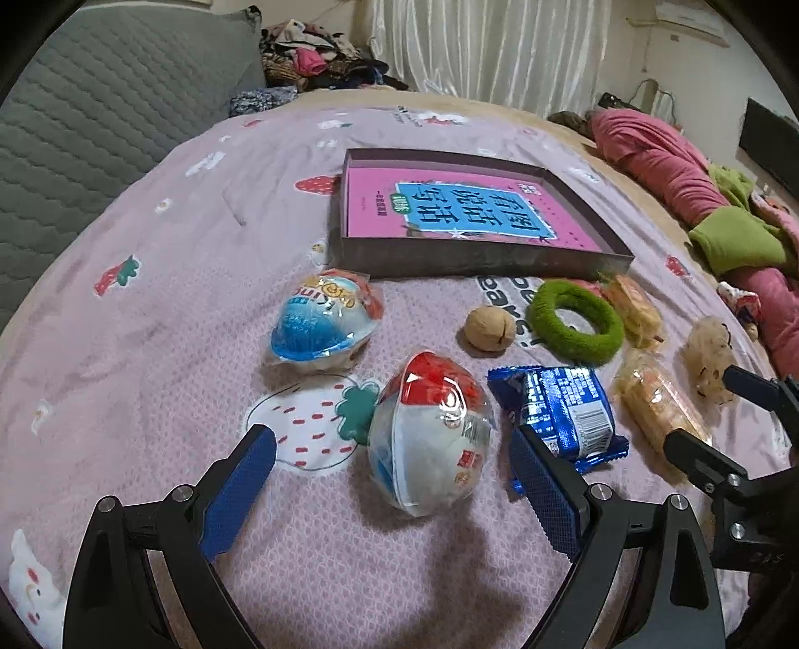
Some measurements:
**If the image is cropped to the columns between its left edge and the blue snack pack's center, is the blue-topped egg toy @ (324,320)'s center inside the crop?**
yes

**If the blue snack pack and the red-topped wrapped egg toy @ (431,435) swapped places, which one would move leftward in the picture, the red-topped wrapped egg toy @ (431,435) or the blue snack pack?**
the blue snack pack

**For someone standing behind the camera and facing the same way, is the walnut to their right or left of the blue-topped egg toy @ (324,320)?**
right

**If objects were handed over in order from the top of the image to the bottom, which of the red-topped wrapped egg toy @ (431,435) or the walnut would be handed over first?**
the walnut

